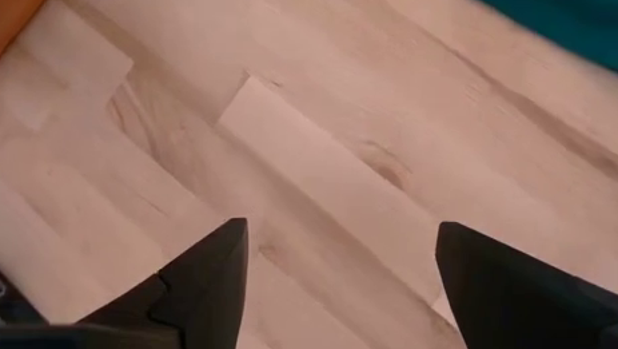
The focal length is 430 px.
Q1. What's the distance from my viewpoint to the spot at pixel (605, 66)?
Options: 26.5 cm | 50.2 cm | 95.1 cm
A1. 26.5 cm

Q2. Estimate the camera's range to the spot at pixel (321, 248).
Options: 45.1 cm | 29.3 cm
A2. 29.3 cm

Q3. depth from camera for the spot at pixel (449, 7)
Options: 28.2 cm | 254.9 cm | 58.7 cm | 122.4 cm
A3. 28.2 cm

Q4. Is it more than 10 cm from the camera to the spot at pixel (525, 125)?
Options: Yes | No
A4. Yes

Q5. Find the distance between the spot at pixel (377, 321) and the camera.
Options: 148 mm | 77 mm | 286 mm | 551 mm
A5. 286 mm

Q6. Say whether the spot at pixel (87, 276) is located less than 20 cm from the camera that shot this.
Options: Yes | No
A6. No

